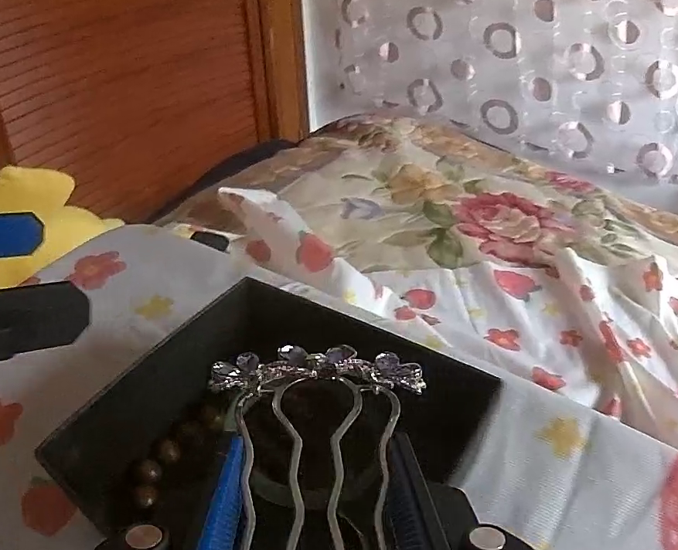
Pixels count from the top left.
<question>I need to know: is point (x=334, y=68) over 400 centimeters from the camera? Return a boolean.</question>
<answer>false</answer>
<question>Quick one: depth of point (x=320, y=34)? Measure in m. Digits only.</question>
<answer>1.984</answer>
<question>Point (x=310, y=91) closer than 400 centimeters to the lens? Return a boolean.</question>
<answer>true</answer>
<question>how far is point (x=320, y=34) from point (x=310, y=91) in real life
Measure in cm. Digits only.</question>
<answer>30.2</answer>
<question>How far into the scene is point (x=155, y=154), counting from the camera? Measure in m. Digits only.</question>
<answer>0.960</answer>
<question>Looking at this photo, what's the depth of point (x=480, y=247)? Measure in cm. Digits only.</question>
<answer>83.2</answer>
